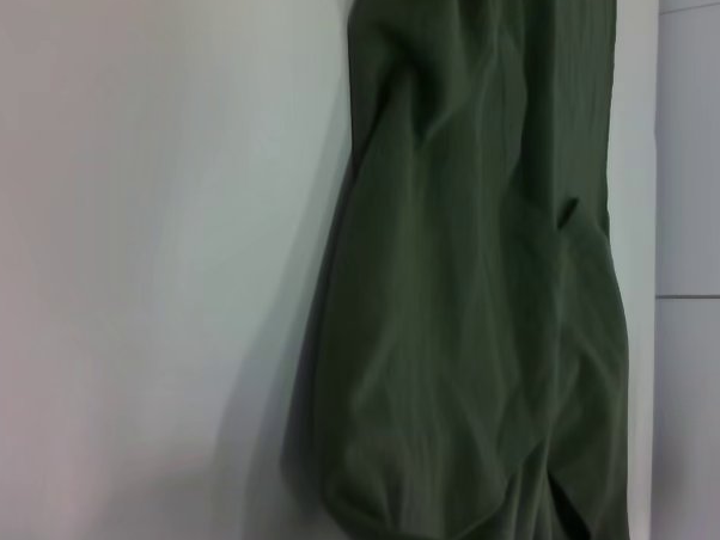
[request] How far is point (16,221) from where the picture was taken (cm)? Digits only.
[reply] 13.1
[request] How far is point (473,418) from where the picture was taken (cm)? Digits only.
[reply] 29.3
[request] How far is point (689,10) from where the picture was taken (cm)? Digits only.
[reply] 97.8
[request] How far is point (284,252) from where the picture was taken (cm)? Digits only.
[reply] 20.5
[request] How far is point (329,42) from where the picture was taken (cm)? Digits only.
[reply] 23.0
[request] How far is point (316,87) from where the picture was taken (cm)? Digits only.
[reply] 22.2
